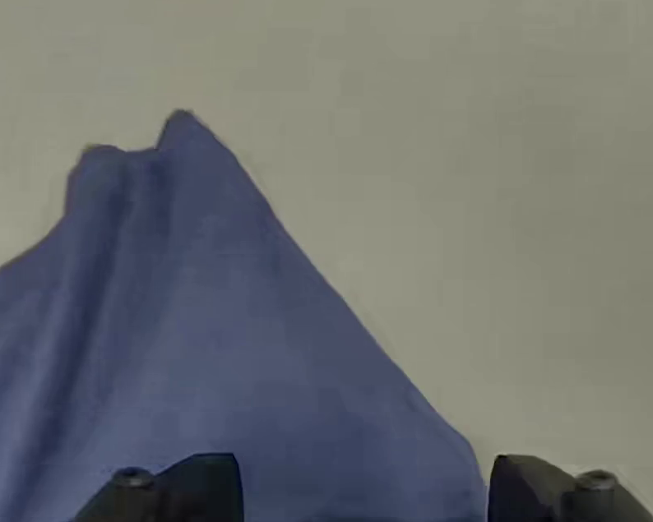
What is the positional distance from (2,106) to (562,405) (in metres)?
0.400

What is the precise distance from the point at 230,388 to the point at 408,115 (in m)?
0.155

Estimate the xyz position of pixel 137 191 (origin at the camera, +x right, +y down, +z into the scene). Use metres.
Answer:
(-0.085, -0.030, 0.197)

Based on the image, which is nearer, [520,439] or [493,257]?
[520,439]

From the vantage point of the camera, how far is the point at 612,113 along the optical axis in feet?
0.690

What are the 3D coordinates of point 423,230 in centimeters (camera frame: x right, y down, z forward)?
(3.9, -1.2, 18.6)

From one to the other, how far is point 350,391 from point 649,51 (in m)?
0.286

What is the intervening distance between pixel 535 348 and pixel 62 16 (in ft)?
1.556

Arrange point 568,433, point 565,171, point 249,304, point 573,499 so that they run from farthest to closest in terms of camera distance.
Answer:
point 565,171 > point 249,304 > point 568,433 > point 573,499

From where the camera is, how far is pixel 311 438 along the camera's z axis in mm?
139

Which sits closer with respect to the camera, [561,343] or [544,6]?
[561,343]

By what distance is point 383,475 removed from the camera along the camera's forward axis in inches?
5.15

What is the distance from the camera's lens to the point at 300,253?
0.182 metres

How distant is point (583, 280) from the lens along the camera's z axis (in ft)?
0.538

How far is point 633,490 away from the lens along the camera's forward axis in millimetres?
121

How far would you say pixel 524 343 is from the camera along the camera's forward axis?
15.6 centimetres

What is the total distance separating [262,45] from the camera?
0.276m

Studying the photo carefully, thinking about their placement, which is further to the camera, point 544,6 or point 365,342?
point 544,6

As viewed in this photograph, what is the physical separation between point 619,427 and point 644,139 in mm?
151

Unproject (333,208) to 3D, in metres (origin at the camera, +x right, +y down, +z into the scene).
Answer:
(0.003, -0.022, 0.198)

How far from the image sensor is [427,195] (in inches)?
7.70

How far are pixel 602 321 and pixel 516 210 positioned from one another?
5.9 cm

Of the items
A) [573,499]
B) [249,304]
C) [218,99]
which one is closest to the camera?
[573,499]
